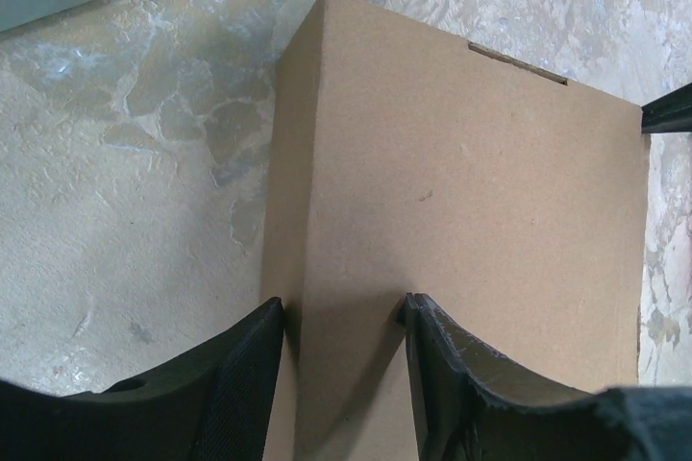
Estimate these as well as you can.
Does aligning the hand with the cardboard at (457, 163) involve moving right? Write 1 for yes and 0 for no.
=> 1
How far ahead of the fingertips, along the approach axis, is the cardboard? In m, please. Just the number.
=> 0.044
